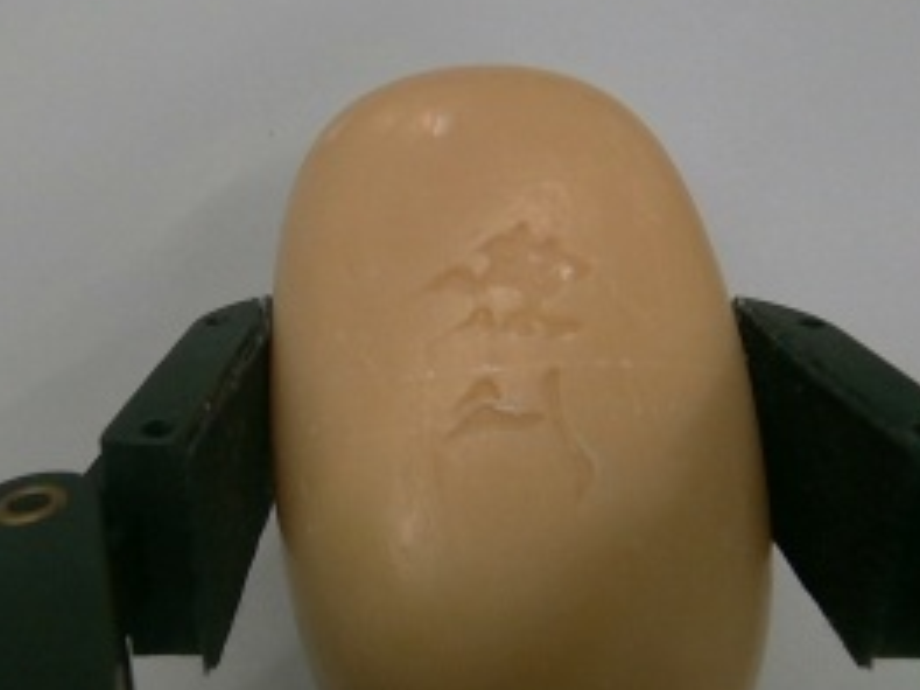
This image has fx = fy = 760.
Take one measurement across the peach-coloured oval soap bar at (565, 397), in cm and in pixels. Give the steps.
Actual span ≈ 5.2 cm
Opposite edges: (274, 397), (750, 397)
Span in pixels = 750 − 274 = 476 px
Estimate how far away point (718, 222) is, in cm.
15.7
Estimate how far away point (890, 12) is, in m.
0.183
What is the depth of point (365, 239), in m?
0.084
